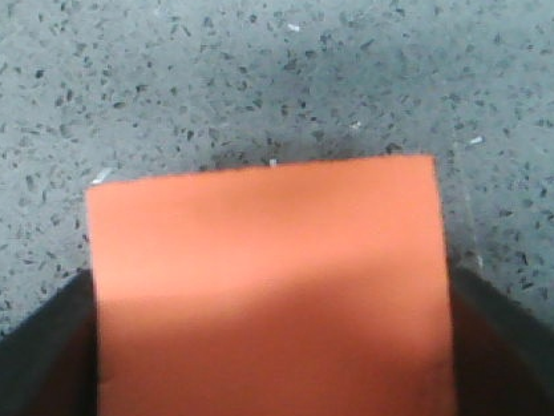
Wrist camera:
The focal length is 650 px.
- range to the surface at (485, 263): 171 mm
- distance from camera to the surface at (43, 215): 166 mm
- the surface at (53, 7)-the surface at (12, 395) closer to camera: the surface at (12, 395)
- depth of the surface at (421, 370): 104 mm
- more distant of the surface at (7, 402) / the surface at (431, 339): the surface at (431, 339)
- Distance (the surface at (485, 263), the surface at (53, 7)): 134 mm
